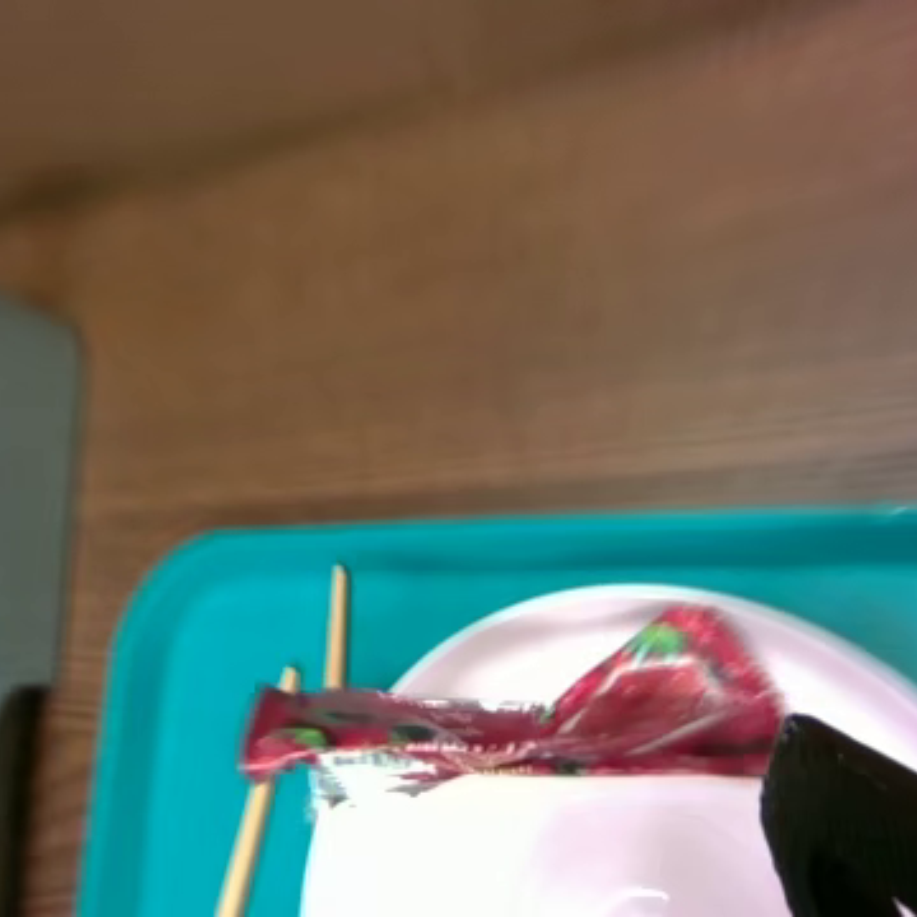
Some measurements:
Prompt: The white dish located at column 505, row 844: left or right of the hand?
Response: Aligning the TCP with the white dish located at column 505, row 844 requires a shift to the right.

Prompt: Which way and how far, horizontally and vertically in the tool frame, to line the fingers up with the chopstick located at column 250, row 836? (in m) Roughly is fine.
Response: Aligning the claw with the chopstick located at column 250, row 836 in the tool frame takes 0.04 m left and 0.15 m down.

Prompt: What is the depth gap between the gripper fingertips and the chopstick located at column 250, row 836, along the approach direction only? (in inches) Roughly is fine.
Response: The chopstick located at column 250, row 836 lies ahead of the gripper tips, along the gripper axis, by 5 in.

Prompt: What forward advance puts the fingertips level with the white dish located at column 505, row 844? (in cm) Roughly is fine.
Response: The forward distance from the fingertips along the approach axis to the white dish located at column 505, row 844 is 9 cm.

